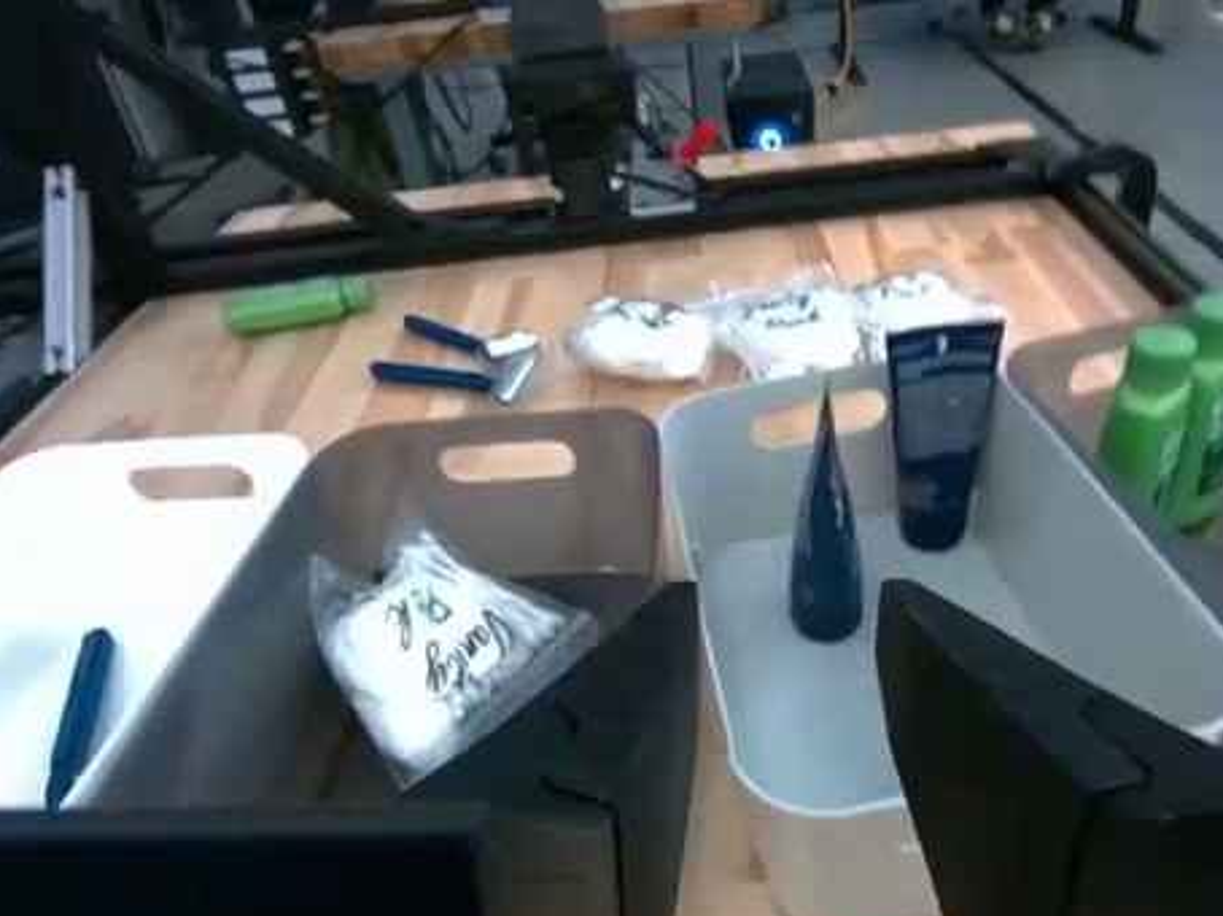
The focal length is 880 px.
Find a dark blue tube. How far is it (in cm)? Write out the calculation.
Location: (938, 354)
Endpoints: (895, 436), (984, 436)
Apparent size = 984 - 895 = 89 px
Real size ~ 3.6 cm
Depth = focal length * real size / apparent size = 880 * 3.6 / 89 = 35.6 cm
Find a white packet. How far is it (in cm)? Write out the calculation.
Location: (639, 338)
Endpoints: (578, 329), (711, 351)
Apparent size = sqrt((711 - 578)**2 + (351 - 329)**2) = 135 px
Real size ~ 7.9 cm
Depth = focal length * real size / apparent size = 880 * 7.9 / 135 = 51.5 cm
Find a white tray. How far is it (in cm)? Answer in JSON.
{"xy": [114, 561], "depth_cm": 38.6}
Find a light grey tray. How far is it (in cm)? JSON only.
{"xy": [1054, 569], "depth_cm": 32.1}
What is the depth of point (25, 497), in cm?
36.1
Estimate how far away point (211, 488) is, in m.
0.378
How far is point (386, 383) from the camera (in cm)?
55.4
